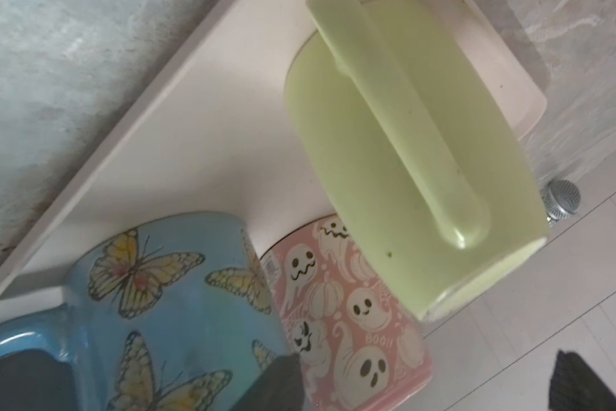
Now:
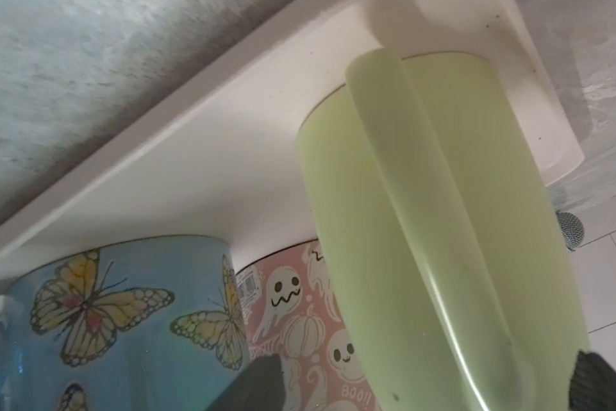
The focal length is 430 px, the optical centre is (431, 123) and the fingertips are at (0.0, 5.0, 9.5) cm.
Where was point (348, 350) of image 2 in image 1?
[366, 304]
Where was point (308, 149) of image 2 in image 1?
[293, 92]
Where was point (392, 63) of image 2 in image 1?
out of view
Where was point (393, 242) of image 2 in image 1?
[376, 153]
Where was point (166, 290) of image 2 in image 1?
[197, 252]
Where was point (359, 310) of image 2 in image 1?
[357, 213]
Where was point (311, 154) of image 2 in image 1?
[295, 94]
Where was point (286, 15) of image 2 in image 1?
out of view
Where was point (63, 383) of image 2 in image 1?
[124, 332]
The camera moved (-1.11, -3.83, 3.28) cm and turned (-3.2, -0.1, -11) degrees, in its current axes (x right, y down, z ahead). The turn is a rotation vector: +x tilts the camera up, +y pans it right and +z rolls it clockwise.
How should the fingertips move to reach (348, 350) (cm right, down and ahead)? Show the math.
Match in image 1: (366, 304)
Lens distortion: small
Corrected for the turn = (366, 304) rotated by (3.2, 0.1, 11) degrees = (338, 261)
Parallax in y = 261 - 350 = -89 px
Pixels from centre = 261 - 123 = 138 px
Depth = (focal length * move down - pixels from centre * move ahead) / parallax = (430 * (-3.83) - 138 * 3.28) / (-89) = (-1646.9 - 452.64) / (-89) = -2099.54 / (-89) = 23.6 cm
Right of the camera ~ -4.5 cm
Down from the camera ~ 11.6 cm
From the fingertips = (right, down, depth) - fingertips = (-4.5, 11.6, 23.6) - (0.0, 5.0, 9.5) = (-4.5, 6.6, 14.1) cm
Between the fingers? no
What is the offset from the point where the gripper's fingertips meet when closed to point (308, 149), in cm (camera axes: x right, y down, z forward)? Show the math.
Match in image 1: (293, 92)
Lens distortion: small
Corrected for the turn = (293, 92) rotated by (3.2, 0.1, 11) degrees = (304, 42)
Parallax in y = 42 - 149 = -107 px
Pixels from centre = 42 - 123 = -81 px
Depth = (focal length * move down - pixels from centre * move ahead) / parallax = (430 * (-3.83) - (-81) * 3.28) / (-107) = (-1646.9 - (-265.68)) / (-107) = -1381.22 / (-107) = 12.9 cm
Right of the camera = (x - centre x) * depth / focal length = (308 - 431) * 12.9 / 430 = -3.7 cm
Down from the camera = (y - centre y) * depth / focal length = (149 - 123) * 12.9 / 430 = 0.8 cm
From the fingertips = (right, down, depth) - fingertips = (-3.7, 0.8, 12.9) - (0.0, 5.0, 9.5) = (-3.7, -4.2, 3.4) cm
Between the fingers? no
